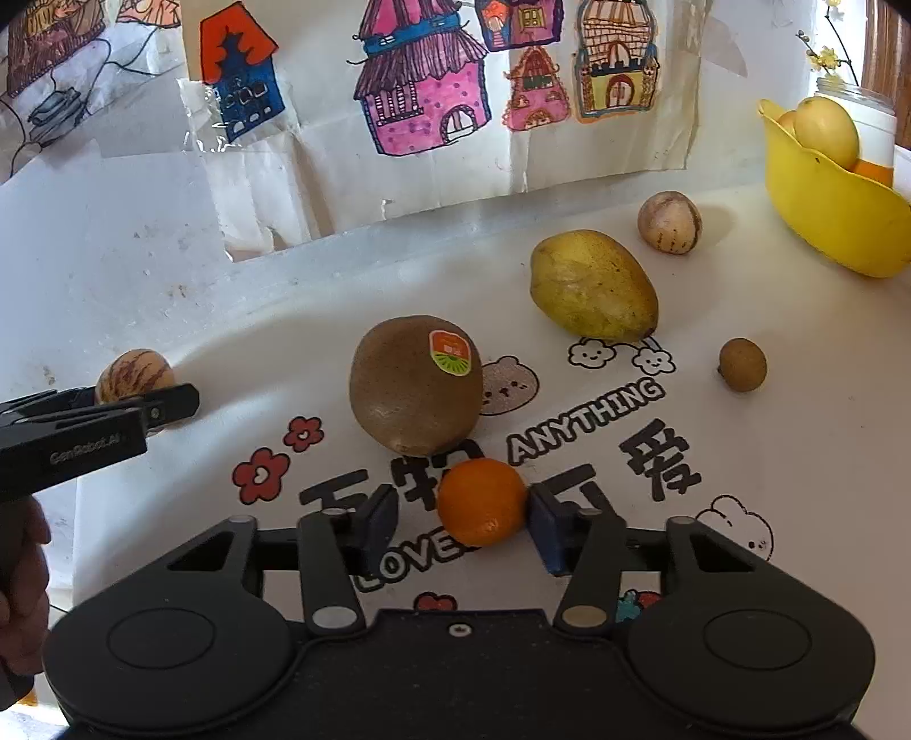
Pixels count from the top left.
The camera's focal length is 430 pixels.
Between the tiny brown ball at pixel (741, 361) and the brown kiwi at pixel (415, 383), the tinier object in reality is the tiny brown ball.
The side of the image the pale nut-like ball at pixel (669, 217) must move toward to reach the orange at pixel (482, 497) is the left.
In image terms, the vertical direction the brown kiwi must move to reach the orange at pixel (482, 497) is down.
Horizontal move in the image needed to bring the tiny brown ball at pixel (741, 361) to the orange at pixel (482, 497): left.
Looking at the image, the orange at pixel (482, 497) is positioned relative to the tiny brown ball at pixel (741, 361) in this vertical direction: down.
